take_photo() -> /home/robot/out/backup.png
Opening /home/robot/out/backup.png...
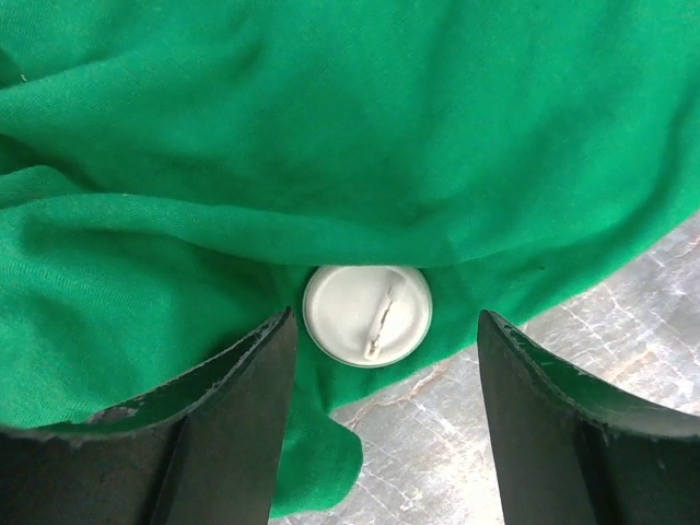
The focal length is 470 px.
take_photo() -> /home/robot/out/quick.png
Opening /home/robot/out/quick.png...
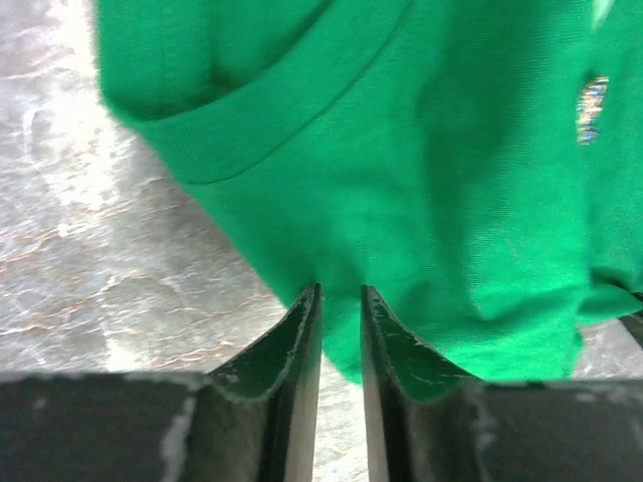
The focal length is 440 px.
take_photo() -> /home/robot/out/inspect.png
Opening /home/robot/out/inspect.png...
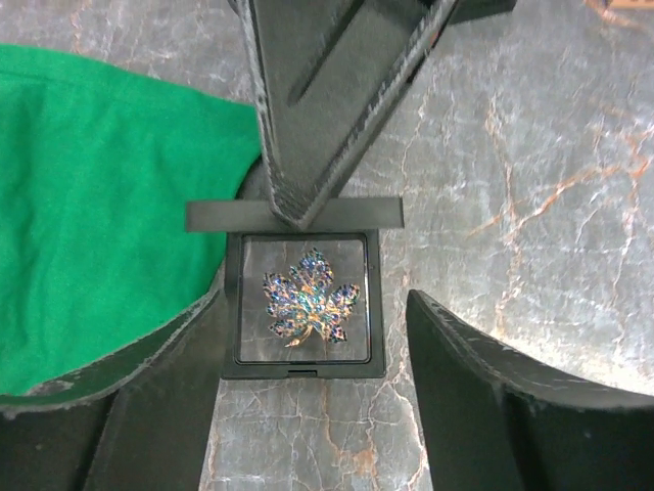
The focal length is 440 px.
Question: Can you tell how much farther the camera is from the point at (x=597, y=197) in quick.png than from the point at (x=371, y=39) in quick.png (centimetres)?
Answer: 5 centimetres

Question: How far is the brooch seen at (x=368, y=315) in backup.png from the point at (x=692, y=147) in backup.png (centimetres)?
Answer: 11 centimetres

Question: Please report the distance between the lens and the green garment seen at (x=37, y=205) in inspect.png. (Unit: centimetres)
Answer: 25 centimetres

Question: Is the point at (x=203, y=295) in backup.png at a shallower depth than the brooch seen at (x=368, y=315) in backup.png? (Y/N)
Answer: Y

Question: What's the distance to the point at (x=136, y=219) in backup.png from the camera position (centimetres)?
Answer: 12 centimetres

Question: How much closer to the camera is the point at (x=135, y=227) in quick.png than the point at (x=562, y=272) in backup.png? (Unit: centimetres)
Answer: 2 centimetres

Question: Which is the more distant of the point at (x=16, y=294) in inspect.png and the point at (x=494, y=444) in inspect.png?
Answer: The point at (x=16, y=294) in inspect.png

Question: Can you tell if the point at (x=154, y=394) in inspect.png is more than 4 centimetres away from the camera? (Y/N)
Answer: Y

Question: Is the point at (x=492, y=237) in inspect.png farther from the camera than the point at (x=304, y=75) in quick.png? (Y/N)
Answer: Y

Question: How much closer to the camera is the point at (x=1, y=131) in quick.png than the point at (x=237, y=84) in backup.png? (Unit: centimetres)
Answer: 3 centimetres

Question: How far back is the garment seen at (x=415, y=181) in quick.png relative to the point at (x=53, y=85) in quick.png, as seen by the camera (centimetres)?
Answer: 3 centimetres

